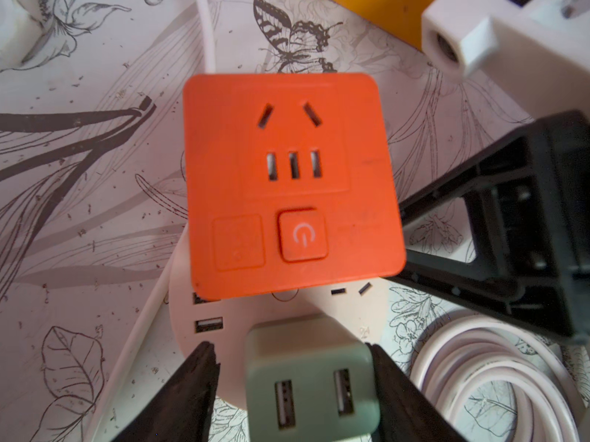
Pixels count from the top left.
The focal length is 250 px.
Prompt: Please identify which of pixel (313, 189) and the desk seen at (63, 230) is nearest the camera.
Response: pixel (313, 189)

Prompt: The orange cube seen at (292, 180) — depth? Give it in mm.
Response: 74 mm

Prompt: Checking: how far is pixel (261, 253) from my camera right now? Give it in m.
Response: 0.07 m

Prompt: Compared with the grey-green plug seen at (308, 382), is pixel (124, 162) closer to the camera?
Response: no

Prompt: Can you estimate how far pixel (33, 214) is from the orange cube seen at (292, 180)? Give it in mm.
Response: 151 mm

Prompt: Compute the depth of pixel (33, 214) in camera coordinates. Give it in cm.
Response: 13 cm

